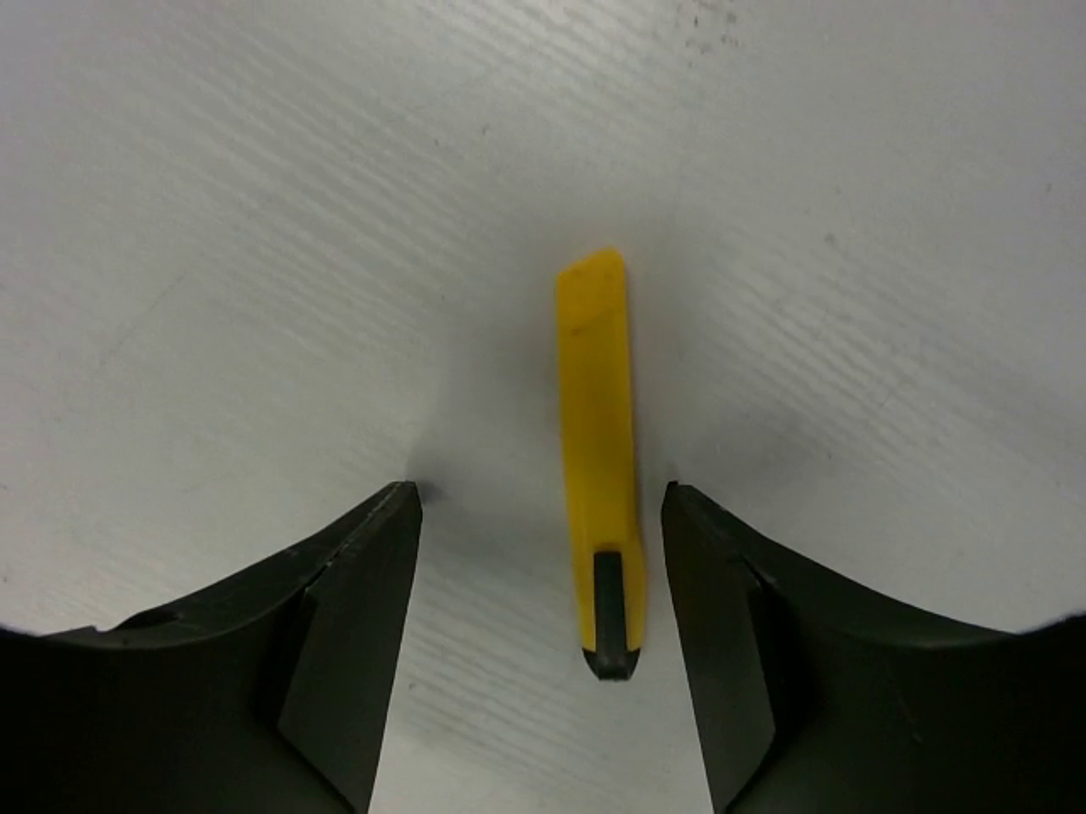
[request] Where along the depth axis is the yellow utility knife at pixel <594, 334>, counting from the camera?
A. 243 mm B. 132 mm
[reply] B
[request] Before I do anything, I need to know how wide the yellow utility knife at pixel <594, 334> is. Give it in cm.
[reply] 1.4 cm.
